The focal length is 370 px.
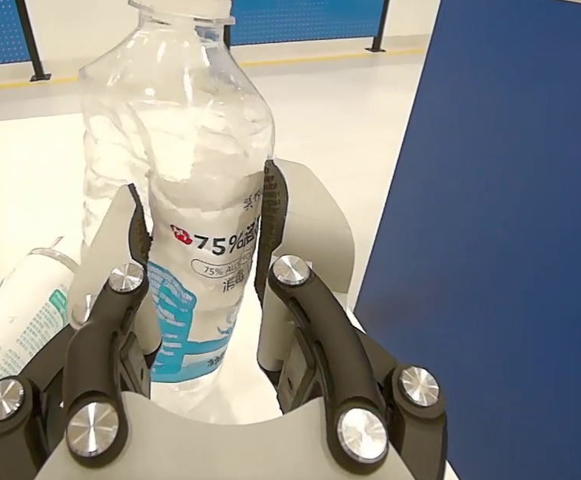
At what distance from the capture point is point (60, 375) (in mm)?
74

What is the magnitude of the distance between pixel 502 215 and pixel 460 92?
0.525ft

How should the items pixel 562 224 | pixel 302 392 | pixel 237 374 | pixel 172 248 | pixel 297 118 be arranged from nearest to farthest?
pixel 302 392, pixel 172 248, pixel 237 374, pixel 562 224, pixel 297 118

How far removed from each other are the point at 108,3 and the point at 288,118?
1564 millimetres

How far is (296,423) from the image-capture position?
0.068m

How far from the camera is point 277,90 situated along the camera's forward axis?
7.600 ft

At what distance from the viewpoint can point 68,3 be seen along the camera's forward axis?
82.58 inches

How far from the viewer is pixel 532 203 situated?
16.01 inches

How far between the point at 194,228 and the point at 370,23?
3.451m

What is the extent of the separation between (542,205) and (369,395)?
16.19 inches

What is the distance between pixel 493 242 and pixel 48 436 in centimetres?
47.8

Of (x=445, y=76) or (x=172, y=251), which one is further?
(x=445, y=76)

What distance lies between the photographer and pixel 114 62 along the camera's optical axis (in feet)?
0.299

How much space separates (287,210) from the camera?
0.097 meters

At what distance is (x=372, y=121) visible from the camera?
2025 mm

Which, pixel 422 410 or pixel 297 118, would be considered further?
pixel 297 118

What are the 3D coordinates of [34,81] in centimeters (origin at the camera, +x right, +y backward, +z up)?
(-183.5, -227.6, 109.9)

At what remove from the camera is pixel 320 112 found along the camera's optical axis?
208.1 centimetres

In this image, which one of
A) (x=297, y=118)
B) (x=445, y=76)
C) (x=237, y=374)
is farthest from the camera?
(x=297, y=118)

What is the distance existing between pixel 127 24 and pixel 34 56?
2.267ft

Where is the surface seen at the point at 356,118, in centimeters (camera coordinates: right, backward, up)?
(34.8, -204.9, 67.0)

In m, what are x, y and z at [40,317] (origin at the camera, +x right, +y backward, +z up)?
(-0.116, -0.163, -0.037)

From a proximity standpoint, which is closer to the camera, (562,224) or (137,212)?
(137,212)
